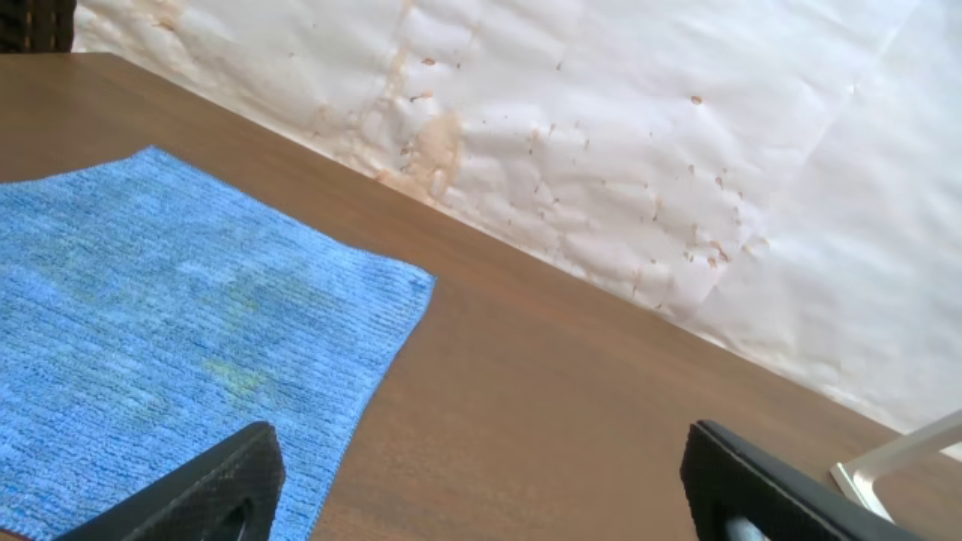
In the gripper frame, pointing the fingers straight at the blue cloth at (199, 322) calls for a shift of 7.5 inches to the left and 3.7 inches down.
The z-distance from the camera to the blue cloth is 12.4 inches.
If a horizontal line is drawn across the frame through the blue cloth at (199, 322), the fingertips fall below it.
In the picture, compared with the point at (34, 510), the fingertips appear higher.
